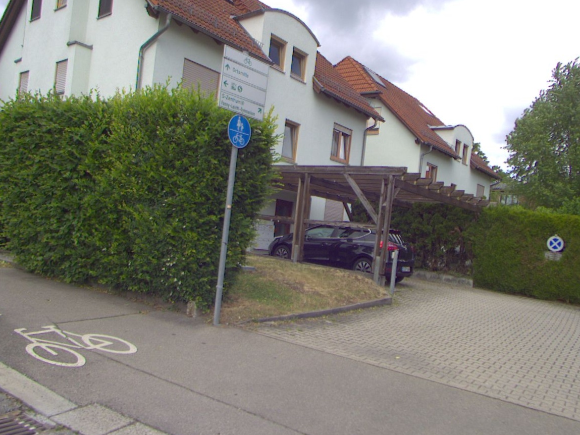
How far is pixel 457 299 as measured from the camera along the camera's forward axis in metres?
11.7

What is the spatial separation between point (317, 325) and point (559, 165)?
132 feet

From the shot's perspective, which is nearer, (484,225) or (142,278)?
(142,278)

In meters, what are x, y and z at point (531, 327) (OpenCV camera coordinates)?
(4.55, 1.99, 9.15)

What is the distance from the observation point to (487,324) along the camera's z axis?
9.02 m

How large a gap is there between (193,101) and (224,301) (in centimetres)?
279

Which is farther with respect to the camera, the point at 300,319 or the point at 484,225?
the point at 484,225

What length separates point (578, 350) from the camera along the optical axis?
24.9 feet

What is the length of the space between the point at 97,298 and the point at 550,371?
6.48 meters

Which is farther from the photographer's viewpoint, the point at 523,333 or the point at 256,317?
the point at 523,333

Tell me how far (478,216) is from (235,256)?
9.95 m

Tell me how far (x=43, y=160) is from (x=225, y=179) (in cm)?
346

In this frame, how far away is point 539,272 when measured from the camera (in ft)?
45.3

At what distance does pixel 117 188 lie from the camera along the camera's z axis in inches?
288

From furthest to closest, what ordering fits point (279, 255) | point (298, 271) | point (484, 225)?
point (484, 225) → point (279, 255) → point (298, 271)

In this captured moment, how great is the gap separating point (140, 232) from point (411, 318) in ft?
15.9

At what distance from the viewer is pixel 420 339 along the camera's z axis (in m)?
7.23

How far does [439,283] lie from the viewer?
1535 cm

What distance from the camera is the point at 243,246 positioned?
24.6 feet

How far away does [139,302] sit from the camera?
7.69m

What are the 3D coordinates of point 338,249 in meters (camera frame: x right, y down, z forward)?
(1.24, 0.79, 12.66)

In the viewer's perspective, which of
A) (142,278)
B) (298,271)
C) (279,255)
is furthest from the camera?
(279,255)

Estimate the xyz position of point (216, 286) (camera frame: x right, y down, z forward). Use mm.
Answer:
(-1059, 960, 7194)
